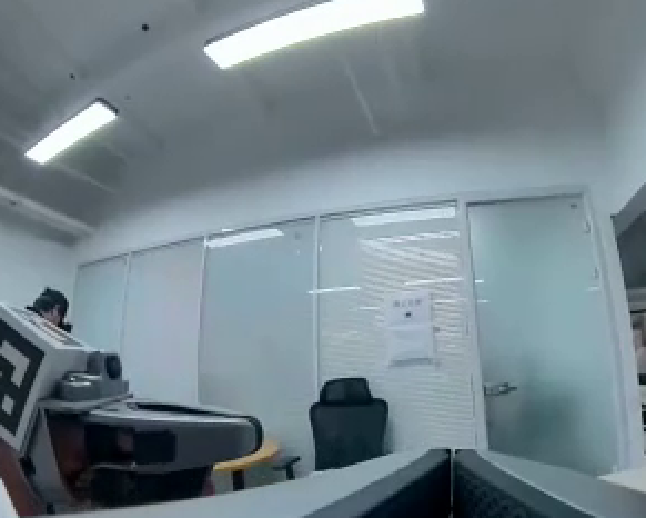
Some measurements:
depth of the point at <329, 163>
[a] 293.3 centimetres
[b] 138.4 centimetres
a
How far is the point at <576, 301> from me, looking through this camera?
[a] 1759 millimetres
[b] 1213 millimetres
a
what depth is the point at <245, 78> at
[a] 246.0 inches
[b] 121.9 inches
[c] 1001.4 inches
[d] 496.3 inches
b
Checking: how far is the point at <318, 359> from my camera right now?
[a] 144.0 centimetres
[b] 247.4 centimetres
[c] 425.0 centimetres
b
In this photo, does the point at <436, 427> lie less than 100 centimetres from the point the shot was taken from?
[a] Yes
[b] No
b
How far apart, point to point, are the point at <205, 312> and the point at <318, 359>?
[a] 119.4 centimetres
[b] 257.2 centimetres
a
